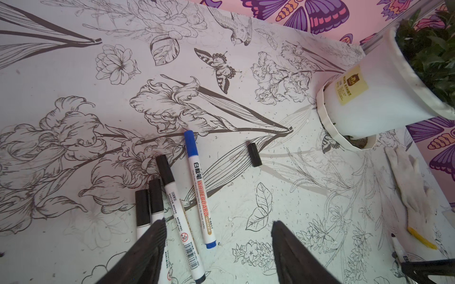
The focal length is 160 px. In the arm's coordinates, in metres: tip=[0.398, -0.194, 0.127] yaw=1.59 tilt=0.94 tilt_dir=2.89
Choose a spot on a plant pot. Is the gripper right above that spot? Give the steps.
Plant pot: at (369, 98)
Where the gripper would land: (186, 224)
Gap right in the image ≈ 0.288 m
Gap up in the image ≈ 0.178 m
Image right, in the arm's axes = (cos(yaw), sin(yaw)) = (cos(1.59), sin(1.59)) = (-0.019, 1.000)
Image up, in the arm's axes = (-sin(yaw), cos(yaw)) = (-1.000, -0.019)
Move = gap right × image right + gap up × image up = 0.288 × (-0.019, 1.000) + 0.178 × (-1.000, -0.019) = (-0.183, 0.285) m
New position = tip + move = (0.398, -0.194) + (-0.183, 0.285) = (0.215, 0.091) m
Distance to move = √((-0.183)² + 0.285²) = 0.339 m
Lined up (within 0.02 m)? 0.339 ≥ 0.02, so no
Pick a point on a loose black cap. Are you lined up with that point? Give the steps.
Loose black cap: at (255, 155)
Where the gripper would land: (186, 224)
Gap right in the image ≈ 0.099 m
Gap up in the image ≈ 0.086 m
Image right, in the arm's axes = (cos(yaw), sin(yaw)) = (cos(1.59), sin(1.59)) = (-0.019, 1.000)
Image up, in the arm's axes = (-sin(yaw), cos(yaw)) = (-1.000, -0.019)
Move = gap right × image right + gap up × image up = 0.099 × (-0.019, 1.000) + 0.086 × (-1.000, -0.019) = (-0.088, 0.097) m
New position = tip + move = (0.398, -0.194) + (-0.088, 0.097) = (0.310, -0.097) m
Distance to move = √((-0.088)² + 0.097²) = 0.131 m
Lined up (within 0.02 m)? 0.131 ≥ 0.02, so no
